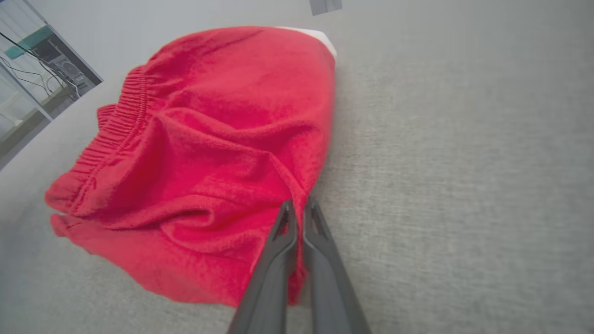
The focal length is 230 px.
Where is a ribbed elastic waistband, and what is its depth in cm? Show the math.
Pixel: (111, 131)
Edge pixels: (61, 211), (146, 86)
Apparent size = sqrt((146 - 61)^2 + (211 - 86)^2) = 151 px
True size: about 10.1 cm
Depth = focal length * true size / apparent size = 230 * 10.1 / 151 = 15.4 cm
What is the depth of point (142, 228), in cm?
13.3
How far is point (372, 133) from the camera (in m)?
0.131
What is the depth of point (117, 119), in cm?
15.9
